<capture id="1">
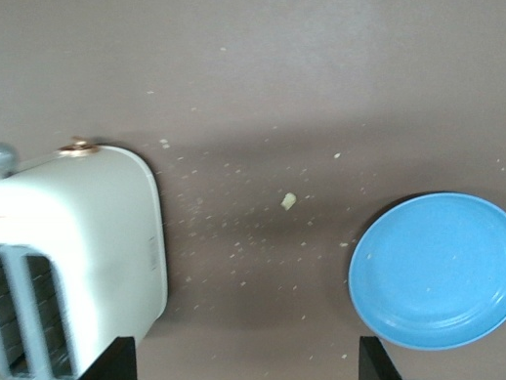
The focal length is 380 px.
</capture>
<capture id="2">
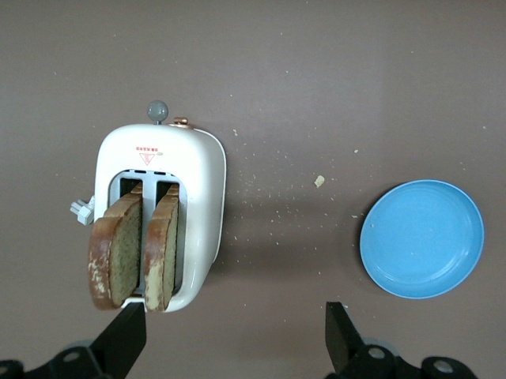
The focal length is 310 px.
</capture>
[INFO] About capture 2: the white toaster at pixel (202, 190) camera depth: 34.4 cm
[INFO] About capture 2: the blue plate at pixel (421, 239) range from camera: 50.4 cm
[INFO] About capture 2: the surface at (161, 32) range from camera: 46.4 cm
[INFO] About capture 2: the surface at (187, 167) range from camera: 33.5 cm
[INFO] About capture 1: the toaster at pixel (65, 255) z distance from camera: 30.7 cm
